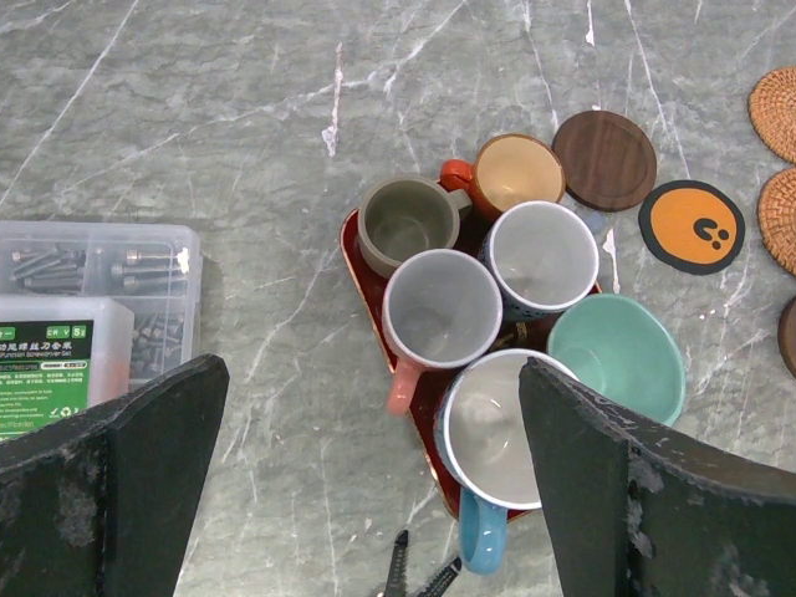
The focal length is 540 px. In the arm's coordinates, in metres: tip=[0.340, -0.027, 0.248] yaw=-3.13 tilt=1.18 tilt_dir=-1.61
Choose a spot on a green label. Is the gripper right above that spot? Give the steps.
Green label: pixel (10, 386)
Spot straight below the gripper: (342, 423)
Offset right in the image ≈ -0.175 m
Offset up in the image ≈ 0.009 m
Image right, in the arm's axes = (cos(yaw), sin(yaw)) = (cos(-3.13), sin(-3.13)) = (-1.000, -0.012)
Image up, in the arm's axes = (-sin(yaw), cos(yaw)) = (0.012, -1.000)
Move = offset right × image right + offset up × image up = -0.175 × (-1.000, -0.012) + 0.009 × (0.012, -1.000) = (0.175, -0.007) m
New position = tip + move = (0.340, -0.027) + (0.175, -0.007) = (0.515, -0.034) m
Length of the move = √(0.175² + (-0.007)²) = 0.175 m
Lined up (within 0.02 m)? 0.175 ≥ 0.02, so no
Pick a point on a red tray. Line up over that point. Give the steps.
Red tray: pixel (519, 335)
Spot straight below the gripper: (342, 423)
Offset right in the image ≈ 0.128 m
Offset up in the image ≈ 0.065 m
Image right, in the arm's axes = (cos(yaw), sin(yaw)) = (cos(-3.13), sin(-3.13)) = (-1.000, -0.012)
Image up, in the arm's axes = (-sin(yaw), cos(yaw)) = (0.012, -1.000)
Move = offset right × image right + offset up × image up = 0.128 × (-1.000, -0.012) + 0.065 × (0.012, -1.000) = (-0.127, -0.067) m
New position = tip + move = (0.340, -0.027) + (-0.127, -0.067) = (0.213, -0.094) m
Length of the move = √((-0.127)² + (-0.067)²) = 0.144 m
Lined up to begin with (within 0.02 m)? 0.144 ≥ 0.02, so no
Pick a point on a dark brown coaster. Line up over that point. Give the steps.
Dark brown coaster: pixel (603, 148)
Spot straight below the gripper: (342, 423)
Offset right in the image ≈ 0.207 m
Offset up in the image ≈ 0.223 m
Image right, in the arm's axes = (cos(yaw), sin(yaw)) = (cos(-3.13), sin(-3.13)) = (-1.000, -0.012)
Image up, in the arm's axes = (-sin(yaw), cos(yaw)) = (0.012, -1.000)
Move = offset right × image right + offset up × image up = 0.207 × (-1.000, -0.012) + 0.223 × (0.012, -1.000) = (-0.204, -0.225) m
New position = tip + move = (0.340, -0.027) + (-0.204, -0.225) = (0.136, -0.252) m
Length of the move = √((-0.204)² + (-0.225)²) = 0.304 m
Lined up to begin with (within 0.02 m)? 0.304 ≥ 0.02, so no
